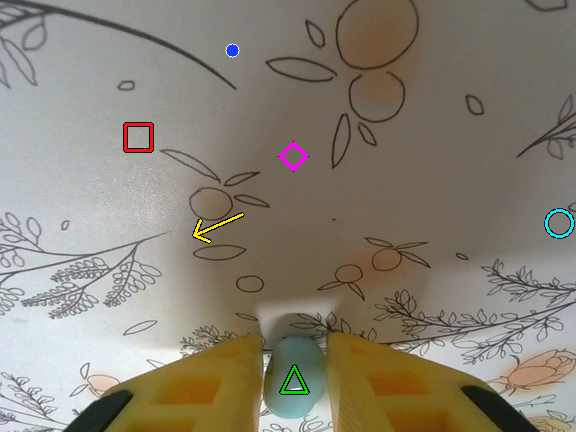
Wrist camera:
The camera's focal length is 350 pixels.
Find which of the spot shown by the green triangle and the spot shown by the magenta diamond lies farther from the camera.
Looks like the spot shown by the green triangle.
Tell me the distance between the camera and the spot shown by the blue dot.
I'd estimate 55 mm.
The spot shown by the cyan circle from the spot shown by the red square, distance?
That's roughly 87 mm.
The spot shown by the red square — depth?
Somewhere near 63 mm.
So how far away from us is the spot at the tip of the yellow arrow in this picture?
I'd estimate 75 mm.
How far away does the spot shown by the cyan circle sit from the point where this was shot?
That's 74 mm.
